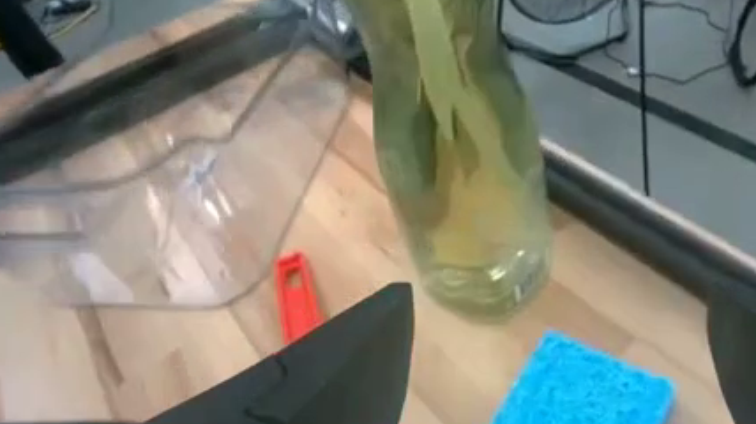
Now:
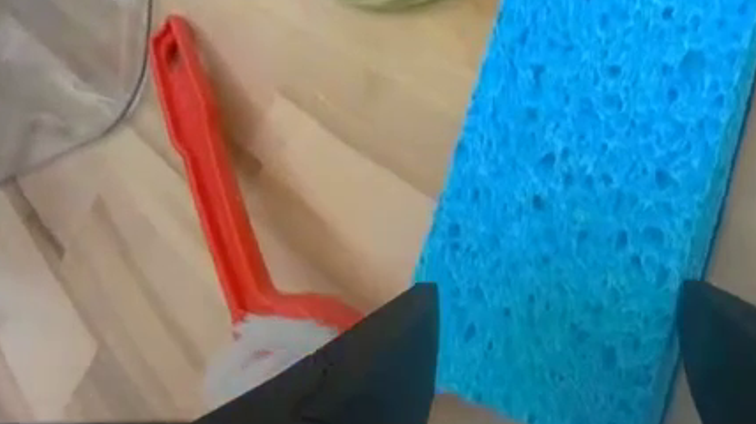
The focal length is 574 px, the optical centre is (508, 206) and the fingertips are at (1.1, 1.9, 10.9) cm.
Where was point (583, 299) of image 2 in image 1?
out of view
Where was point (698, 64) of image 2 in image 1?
[636, 416]
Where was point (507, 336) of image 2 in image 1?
out of view
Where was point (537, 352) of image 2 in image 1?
out of view
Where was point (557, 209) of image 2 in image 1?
out of view
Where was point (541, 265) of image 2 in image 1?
out of view
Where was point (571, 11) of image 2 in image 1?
[576, 365]
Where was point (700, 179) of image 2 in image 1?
out of view
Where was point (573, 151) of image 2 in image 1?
out of view
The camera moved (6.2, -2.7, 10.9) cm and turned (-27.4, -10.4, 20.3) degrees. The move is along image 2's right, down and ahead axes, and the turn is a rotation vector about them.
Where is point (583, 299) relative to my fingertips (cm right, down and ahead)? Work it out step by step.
Same point in image 1: out of view, so can't triangulate
Depth ≈ 11.8 cm
Right of the camera = (x - centre x) * depth / focal length = (583 - 508) * 11.8 / 574 = 1.5 cm
Down from the camera = (y - centre y) * depth / focal length = (299 - 206) * 11.8 / 574 = 1.9 cm
From the fingertips = (right, down, depth) - fingertips = (1.5, 1.9, 11.8) - (1.1, 1.9, 10.9) = (0.4, 0.0, 0.9) cm
Between the fingers? maybe
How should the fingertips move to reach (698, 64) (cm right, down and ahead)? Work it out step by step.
Same point in image 1: (636, 416)
Lens distortion: small
With the camera's turn undone = (636, 416) rotated by (27.4, 10.4, -20.3) degrees = (763, 64)
Shift in x = 763 - 698 = 65 px
Pixels from centre = 763 - 508 = 255 px
Depth = (focal length * move right - pixels from centre * move ahead) / shift = (574 * 6.2 - 255 * 10.9) / 65 = (3558.8 - 2779.5) / 65 = 779.3 / 65 = 12.0 cm
Right of the camera = (x - centre x) * depth / focal length = (698 - 508) * 12.0 / 574 = 4.0 cm
Down from the camera = (y - centre y) * depth / focal length = (64 - 206) * 12.0 / 574 = -3.0 cm
From the fingertips = (right, down, depth) - fingertips = (4.0, -3.0, 12.0) - (1.1, 1.9, 10.9) = (2.9, -4.9, 1.1) cm
Between the fingers? no
